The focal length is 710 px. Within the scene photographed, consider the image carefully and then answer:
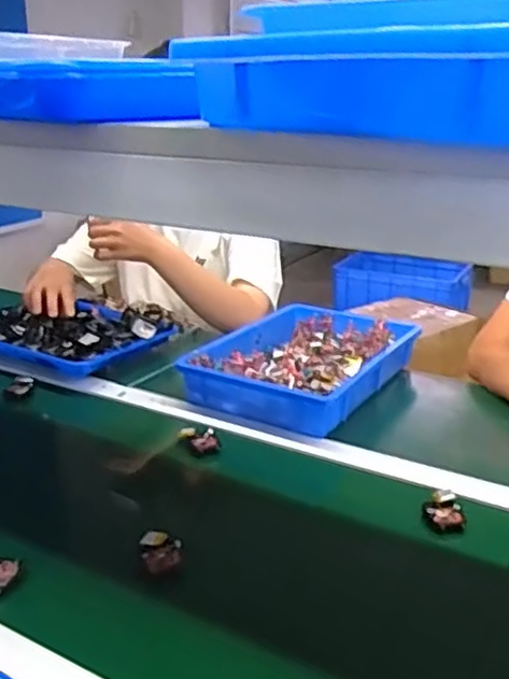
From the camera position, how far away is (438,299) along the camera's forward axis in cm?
277.7

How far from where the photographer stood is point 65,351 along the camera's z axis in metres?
1.088

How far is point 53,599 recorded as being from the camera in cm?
66.5

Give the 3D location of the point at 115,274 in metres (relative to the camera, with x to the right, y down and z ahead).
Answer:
(-0.290, -0.135, 1.480)

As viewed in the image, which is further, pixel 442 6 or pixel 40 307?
pixel 40 307

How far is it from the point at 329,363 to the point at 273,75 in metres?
0.727

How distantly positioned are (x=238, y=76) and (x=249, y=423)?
0.661m

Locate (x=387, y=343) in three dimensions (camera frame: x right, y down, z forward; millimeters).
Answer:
(196, 6, 1058)

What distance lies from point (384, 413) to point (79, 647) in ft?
1.834

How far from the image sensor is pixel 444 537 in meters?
0.740

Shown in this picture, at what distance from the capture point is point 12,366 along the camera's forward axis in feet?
3.804

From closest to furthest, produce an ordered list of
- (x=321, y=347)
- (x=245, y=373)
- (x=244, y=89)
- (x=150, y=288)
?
(x=244, y=89) → (x=245, y=373) → (x=321, y=347) → (x=150, y=288)

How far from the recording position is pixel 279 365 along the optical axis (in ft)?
3.427

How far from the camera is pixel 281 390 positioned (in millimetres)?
961

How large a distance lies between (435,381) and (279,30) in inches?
34.97

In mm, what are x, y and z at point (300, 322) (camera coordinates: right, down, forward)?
(77, -29, 1191)

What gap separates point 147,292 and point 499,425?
2.437 feet

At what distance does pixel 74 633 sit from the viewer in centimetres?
67.6

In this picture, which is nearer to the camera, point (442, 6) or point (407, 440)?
point (442, 6)

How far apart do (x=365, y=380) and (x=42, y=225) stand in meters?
1.880

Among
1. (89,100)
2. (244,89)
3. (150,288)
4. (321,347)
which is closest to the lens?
(244,89)

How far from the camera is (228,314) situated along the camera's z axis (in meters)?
1.213
